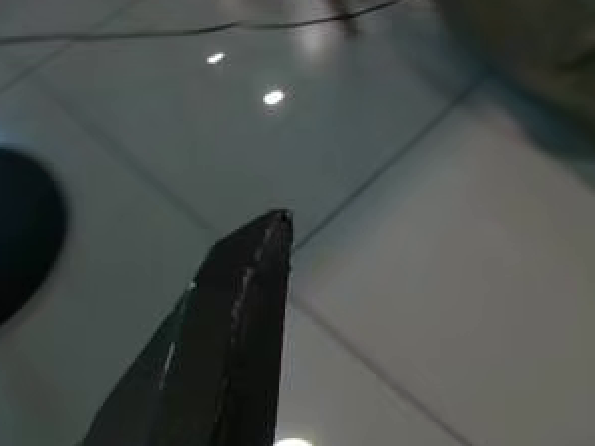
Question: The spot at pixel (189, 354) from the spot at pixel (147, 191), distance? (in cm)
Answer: It's about 105.6cm.

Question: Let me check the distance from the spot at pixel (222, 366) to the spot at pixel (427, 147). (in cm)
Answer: Straight line: 102.0cm.

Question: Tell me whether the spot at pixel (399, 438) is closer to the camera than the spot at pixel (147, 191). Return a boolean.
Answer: True

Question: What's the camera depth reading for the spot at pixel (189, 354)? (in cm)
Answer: Roughly 8.1cm.

